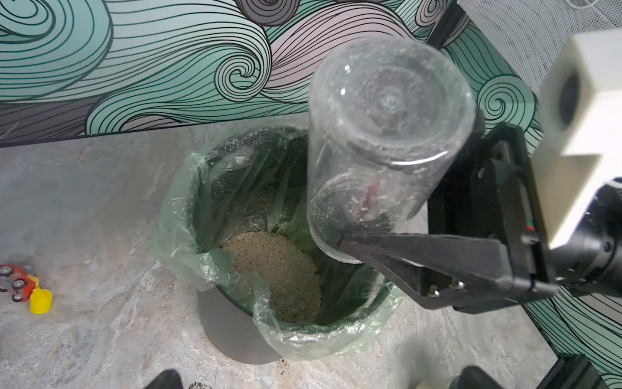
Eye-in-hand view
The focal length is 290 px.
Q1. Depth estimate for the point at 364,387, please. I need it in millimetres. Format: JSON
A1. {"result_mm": 431}

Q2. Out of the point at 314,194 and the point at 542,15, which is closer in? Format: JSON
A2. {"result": "point at 314,194"}

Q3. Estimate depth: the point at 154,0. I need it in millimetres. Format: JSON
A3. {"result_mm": 441}

